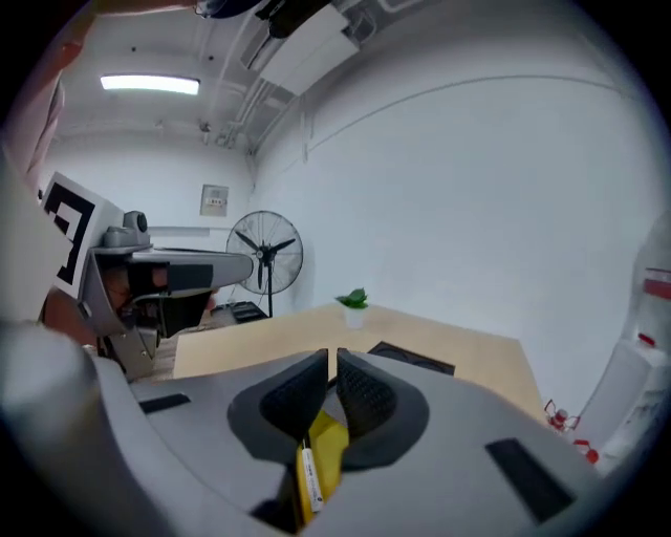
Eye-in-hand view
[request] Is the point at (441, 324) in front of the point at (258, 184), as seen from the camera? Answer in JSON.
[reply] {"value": true}
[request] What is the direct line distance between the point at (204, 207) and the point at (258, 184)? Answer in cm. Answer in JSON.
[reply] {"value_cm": 95.7}
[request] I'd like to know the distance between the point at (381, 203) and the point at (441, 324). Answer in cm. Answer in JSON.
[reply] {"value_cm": 73.6}
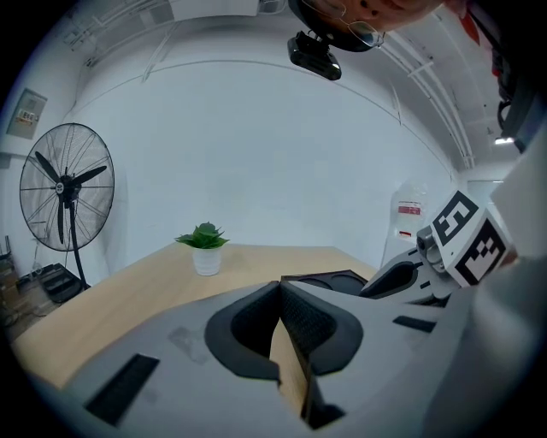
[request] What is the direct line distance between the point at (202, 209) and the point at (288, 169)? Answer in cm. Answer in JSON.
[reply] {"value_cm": 54.1}
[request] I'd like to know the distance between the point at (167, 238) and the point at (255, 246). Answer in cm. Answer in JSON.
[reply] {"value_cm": 53.3}
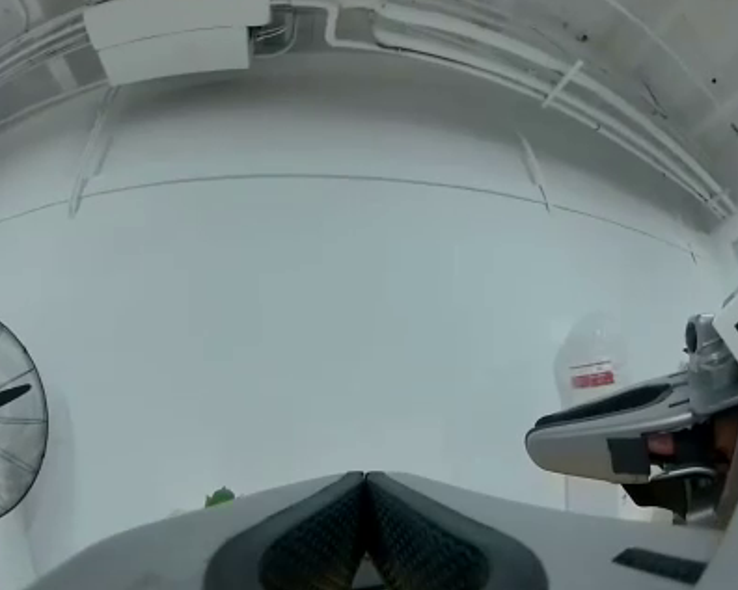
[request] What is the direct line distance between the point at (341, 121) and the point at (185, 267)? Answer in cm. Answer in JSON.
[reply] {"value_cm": 110.7}
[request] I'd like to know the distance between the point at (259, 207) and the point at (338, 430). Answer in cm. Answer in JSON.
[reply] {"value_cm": 94.1}
